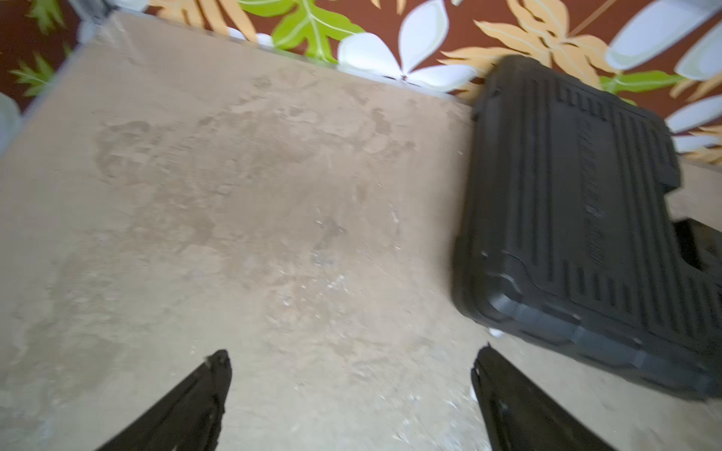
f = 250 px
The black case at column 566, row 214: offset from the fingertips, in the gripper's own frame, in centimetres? Shift 23 centimetres right, 3 centimetres down and 19 centimetres forward.
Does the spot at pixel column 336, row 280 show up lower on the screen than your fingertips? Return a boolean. False.
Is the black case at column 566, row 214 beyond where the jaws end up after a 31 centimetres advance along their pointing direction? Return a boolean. False
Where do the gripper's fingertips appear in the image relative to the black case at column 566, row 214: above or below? In the image, the gripper's fingertips are below the black case at column 566, row 214.
